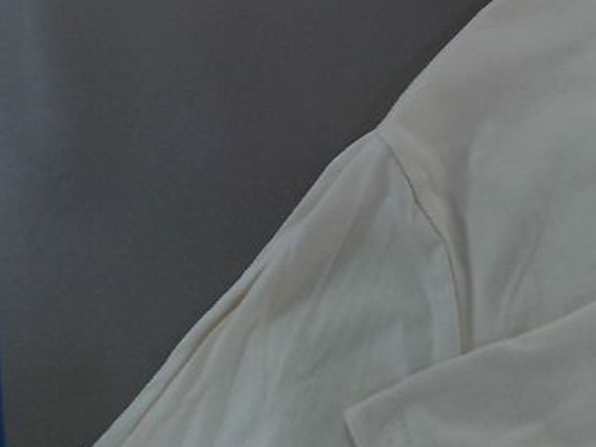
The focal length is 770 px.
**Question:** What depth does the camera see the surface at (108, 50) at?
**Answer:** That's 37.6 centimetres.

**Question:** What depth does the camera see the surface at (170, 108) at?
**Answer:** That's 35.7 centimetres.

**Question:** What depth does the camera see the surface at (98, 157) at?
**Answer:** That's 36.7 centimetres.

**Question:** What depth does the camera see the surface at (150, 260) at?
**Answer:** That's 34.7 centimetres.

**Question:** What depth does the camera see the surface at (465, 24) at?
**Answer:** That's 31.3 centimetres.

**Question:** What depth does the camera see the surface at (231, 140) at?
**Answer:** That's 34.2 centimetres.

